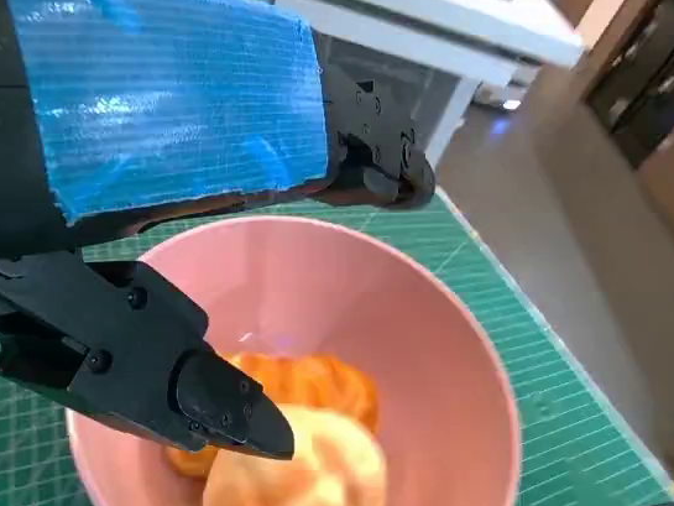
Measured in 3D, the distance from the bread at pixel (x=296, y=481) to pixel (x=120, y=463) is 6.6 cm.
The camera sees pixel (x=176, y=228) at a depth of 35.9 cm.
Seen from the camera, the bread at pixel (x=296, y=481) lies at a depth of 17.8 cm.
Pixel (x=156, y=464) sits 20.2 cm from the camera.
